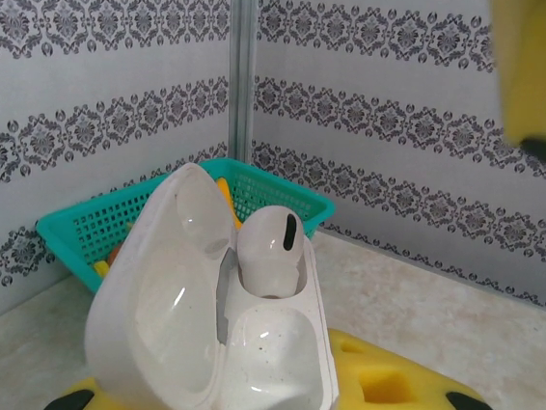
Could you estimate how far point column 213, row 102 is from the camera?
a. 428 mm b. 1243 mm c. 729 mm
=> c.
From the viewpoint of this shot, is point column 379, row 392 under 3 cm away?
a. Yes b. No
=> b.
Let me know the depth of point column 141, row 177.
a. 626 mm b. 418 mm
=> a.
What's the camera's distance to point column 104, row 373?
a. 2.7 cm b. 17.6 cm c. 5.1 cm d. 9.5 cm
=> c.
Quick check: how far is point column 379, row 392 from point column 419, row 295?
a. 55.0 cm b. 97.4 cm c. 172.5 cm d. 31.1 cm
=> a.
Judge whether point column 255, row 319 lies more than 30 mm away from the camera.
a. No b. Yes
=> b.
